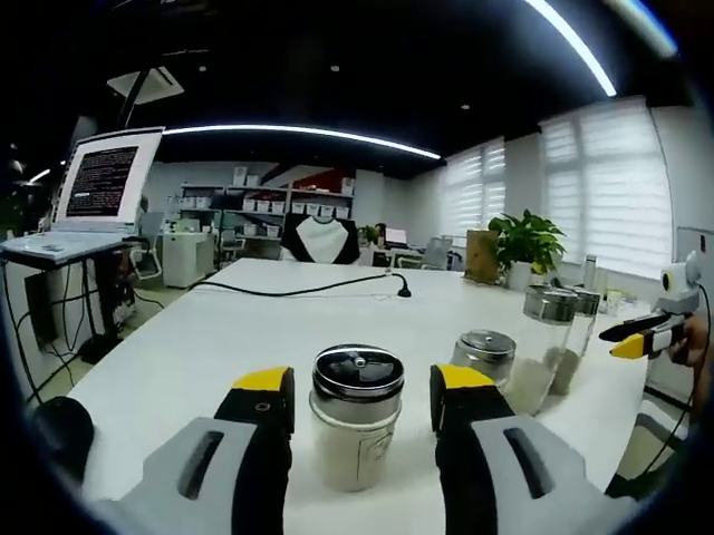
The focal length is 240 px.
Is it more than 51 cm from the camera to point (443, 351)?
no
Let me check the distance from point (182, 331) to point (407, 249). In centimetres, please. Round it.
I get 335 cm.
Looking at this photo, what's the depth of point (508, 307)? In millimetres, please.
Somewhere near 591 mm.
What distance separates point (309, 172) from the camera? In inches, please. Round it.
Roughly 192 in from the viewpoint.
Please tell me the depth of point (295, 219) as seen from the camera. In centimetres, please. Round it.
I'd estimate 127 cm.
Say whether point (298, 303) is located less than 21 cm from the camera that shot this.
no
